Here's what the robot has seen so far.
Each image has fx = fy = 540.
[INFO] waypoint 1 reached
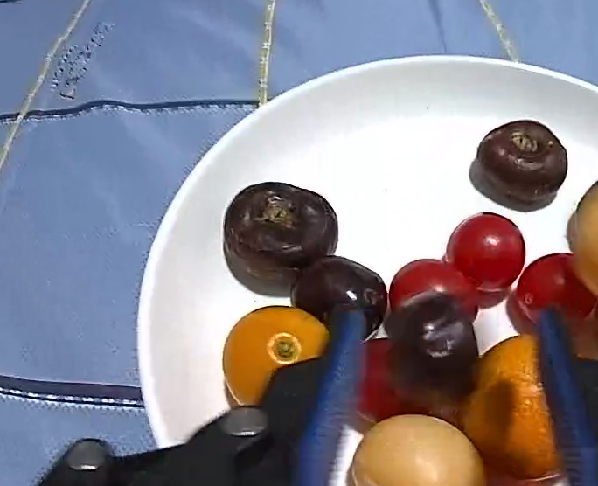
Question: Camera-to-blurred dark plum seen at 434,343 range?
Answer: 14.0 cm.

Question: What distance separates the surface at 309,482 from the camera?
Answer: 7.5 cm.

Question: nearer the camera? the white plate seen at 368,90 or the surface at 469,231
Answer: The surface at 469,231.

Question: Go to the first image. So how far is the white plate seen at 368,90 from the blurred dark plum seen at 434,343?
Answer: 14.0 cm.

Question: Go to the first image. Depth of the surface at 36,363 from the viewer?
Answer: 20.4 cm.

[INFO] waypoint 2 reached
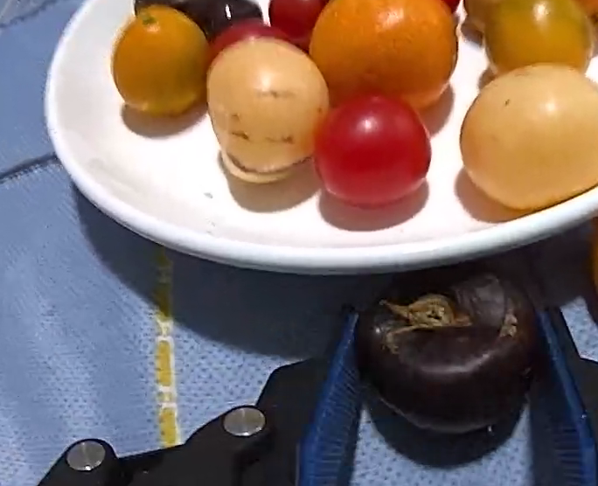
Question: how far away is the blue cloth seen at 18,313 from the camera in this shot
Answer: 16.9 cm.

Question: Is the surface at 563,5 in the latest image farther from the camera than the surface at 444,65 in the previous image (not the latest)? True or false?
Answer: False.

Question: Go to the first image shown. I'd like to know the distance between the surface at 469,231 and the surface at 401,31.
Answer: 19.4 cm.

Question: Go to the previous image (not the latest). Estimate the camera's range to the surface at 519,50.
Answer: 30.9 cm.

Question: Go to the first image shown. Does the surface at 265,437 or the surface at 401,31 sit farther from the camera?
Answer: The surface at 401,31.

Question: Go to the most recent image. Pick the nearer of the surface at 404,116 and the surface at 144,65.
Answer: The surface at 404,116.

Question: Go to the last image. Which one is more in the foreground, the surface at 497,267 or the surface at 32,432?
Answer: The surface at 497,267.

